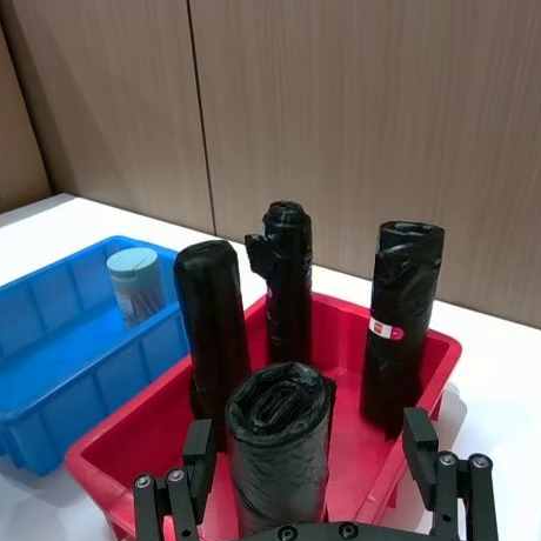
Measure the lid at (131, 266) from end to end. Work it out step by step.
Actual size ≈ 4.7 cm
Edges: (107, 266), (158, 266)
Size in pixels = 158 - 107 = 51 px
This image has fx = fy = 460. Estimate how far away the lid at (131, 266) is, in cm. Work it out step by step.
Depth = focal length · actual size / size in pixels = 460 · 4.7 / 51 = 42.4 cm
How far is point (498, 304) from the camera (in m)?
0.51
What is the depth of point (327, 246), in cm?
59.9
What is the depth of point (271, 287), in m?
0.38
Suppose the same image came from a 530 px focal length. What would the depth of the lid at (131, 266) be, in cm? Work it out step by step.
Depth = focal length · actual size / size in pixels = 530 · 4.7 / 51 = 48.8 cm
